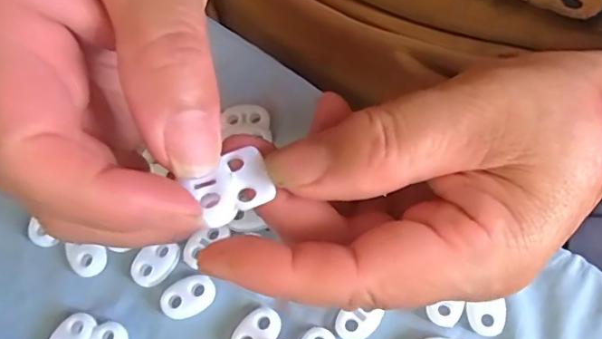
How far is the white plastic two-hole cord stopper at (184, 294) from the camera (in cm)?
21.2
